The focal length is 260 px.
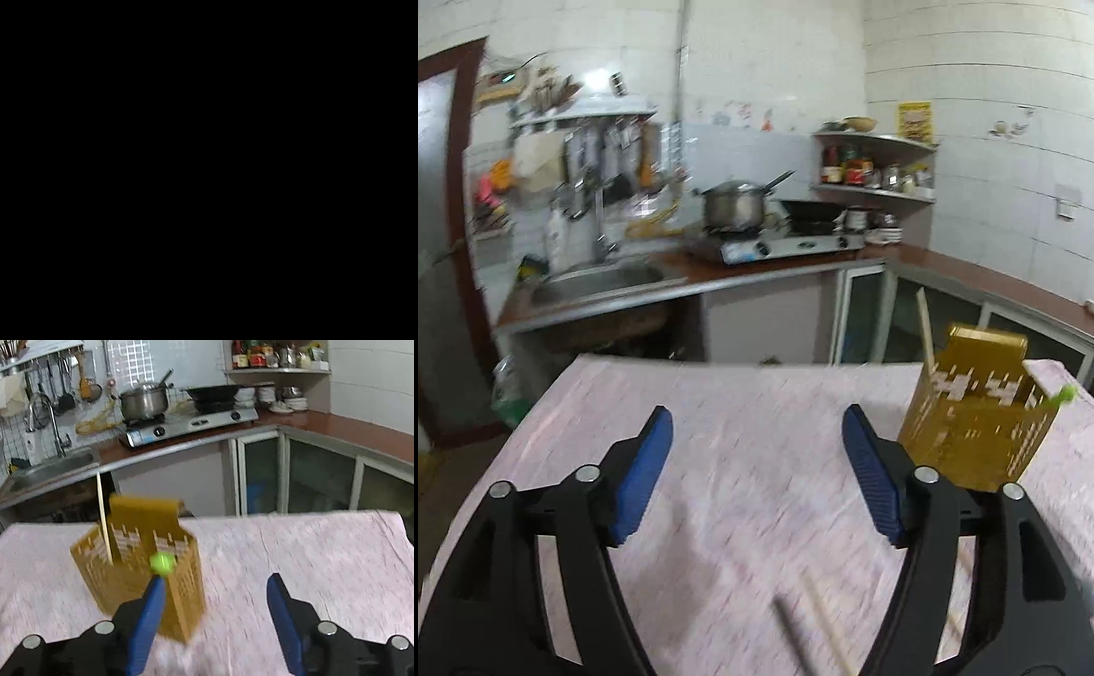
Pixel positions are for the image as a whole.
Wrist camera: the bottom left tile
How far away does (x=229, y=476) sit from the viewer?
137.7 cm

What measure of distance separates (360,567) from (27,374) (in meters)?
1.669

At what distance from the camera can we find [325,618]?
307mm

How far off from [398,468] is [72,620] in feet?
3.631

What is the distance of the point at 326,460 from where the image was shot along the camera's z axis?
1.176m

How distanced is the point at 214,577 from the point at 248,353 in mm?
1671

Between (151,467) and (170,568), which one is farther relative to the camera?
(151,467)

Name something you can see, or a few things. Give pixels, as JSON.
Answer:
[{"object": "yellow holder", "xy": [139, 567]}]

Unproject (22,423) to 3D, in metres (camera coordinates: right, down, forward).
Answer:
(-1.098, -0.505, 1.183)

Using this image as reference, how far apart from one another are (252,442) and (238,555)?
0.990 meters

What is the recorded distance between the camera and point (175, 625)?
287 mm

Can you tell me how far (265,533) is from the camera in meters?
0.496

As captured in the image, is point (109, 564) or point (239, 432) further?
point (239, 432)

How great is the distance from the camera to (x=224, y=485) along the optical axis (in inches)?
56.12

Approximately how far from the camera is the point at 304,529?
49.3 cm

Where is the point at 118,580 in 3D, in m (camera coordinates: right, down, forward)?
(-0.103, 0.085, 0.281)

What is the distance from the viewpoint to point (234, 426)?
4.244 feet
